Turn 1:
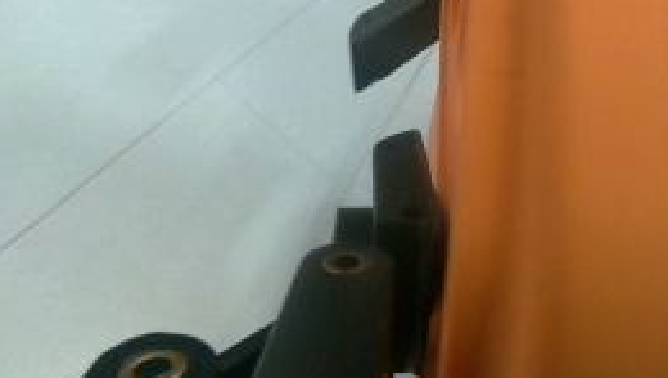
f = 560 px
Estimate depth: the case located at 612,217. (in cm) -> approximately 4.9 cm
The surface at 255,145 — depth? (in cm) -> approximately 29.4 cm
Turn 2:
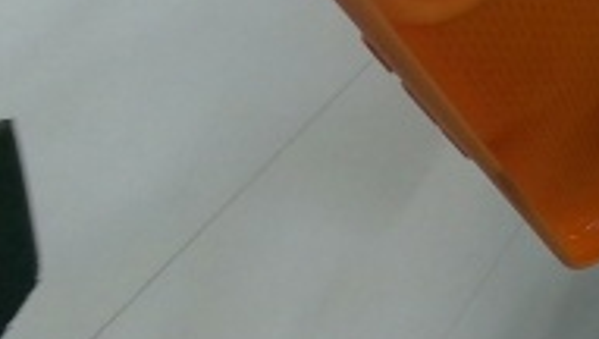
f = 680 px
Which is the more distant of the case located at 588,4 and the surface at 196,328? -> the surface at 196,328
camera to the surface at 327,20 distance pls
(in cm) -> approximately 30.7 cm
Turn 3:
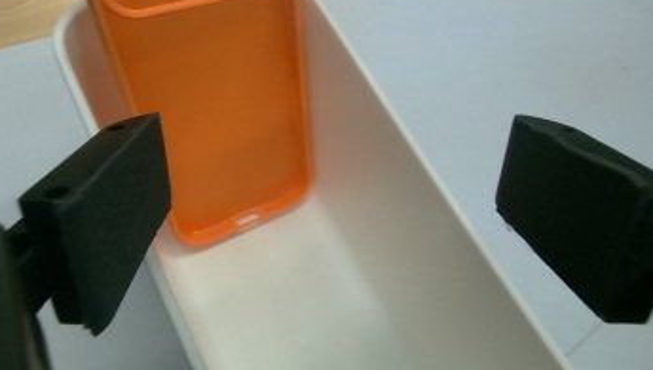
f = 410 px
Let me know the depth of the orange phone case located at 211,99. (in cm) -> approximately 16.6 cm
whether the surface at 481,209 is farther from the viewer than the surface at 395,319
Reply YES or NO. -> YES
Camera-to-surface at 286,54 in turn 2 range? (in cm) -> approximately 29.2 cm
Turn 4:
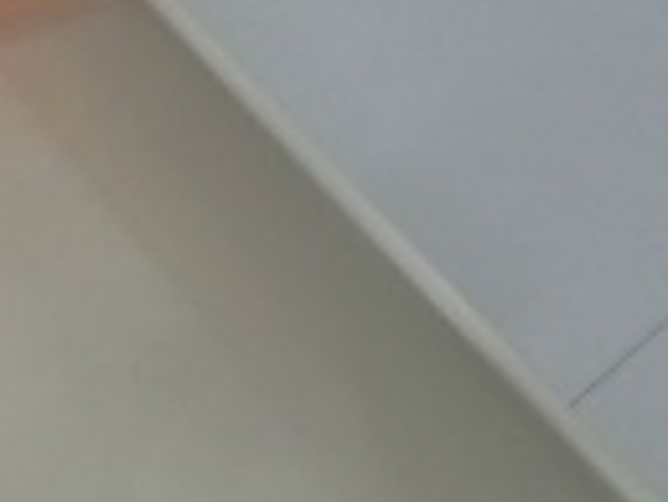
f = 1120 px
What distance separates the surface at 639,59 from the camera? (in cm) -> approximately 26.3 cm
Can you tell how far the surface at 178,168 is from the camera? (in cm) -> approximately 18.2 cm
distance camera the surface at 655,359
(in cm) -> approximately 22.6 cm
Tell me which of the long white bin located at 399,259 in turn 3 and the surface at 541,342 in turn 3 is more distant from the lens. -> the long white bin located at 399,259 in turn 3
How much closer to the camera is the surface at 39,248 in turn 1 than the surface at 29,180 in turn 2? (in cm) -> 3.7 cm
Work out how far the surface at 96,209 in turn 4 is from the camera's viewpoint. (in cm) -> approximately 23.5 cm
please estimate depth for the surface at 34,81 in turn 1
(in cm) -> approximately 24.1 cm
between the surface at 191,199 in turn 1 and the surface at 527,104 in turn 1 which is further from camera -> the surface at 191,199 in turn 1
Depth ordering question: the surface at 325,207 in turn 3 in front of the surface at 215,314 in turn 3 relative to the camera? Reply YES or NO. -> NO
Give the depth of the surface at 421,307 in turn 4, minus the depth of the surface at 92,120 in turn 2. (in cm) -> -12.6 cm
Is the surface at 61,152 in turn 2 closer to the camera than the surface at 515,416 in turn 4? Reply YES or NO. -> NO
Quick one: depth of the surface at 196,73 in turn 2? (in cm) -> approximately 27.8 cm
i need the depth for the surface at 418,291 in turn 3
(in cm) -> approximately 17.8 cm
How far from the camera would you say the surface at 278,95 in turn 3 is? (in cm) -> approximately 18.2 cm
